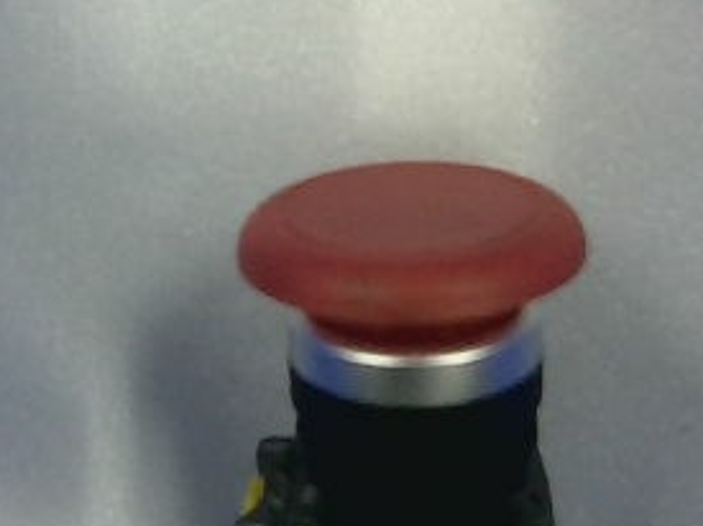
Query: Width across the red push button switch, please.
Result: 1.6 inches
